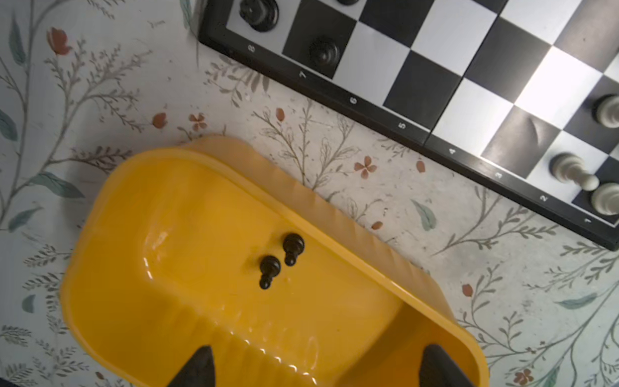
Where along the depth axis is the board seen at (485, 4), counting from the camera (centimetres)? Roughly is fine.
16
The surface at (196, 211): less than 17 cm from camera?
No.
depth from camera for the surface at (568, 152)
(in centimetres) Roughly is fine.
19
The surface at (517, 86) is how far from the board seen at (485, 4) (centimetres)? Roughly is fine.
4
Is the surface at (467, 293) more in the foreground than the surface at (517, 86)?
No.
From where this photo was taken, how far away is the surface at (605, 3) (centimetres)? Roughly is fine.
16
